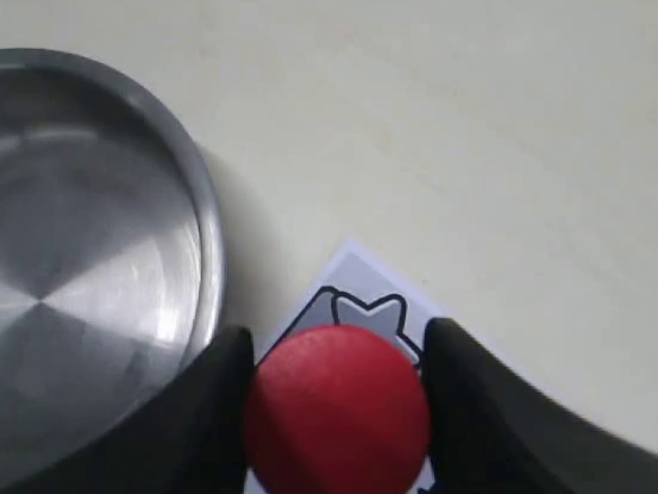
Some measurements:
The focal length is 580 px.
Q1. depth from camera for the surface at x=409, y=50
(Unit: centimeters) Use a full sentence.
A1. Along the camera's viewing axis, the surface at x=409, y=50 is 24.2 cm out.

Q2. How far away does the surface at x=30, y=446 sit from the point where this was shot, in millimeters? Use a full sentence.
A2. The depth of the surface at x=30, y=446 is 221 mm.

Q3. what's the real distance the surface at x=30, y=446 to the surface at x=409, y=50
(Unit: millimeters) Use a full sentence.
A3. From the surface at x=30, y=446 to the surface at x=409, y=50 it is 214 mm.

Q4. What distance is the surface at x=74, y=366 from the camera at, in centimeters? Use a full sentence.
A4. From the lens, the surface at x=74, y=366 is about 22.6 cm away.

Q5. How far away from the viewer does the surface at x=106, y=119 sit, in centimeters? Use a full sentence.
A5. The range from the camera to the surface at x=106, y=119 is 23.0 cm.

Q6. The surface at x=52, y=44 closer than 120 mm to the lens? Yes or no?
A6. No.

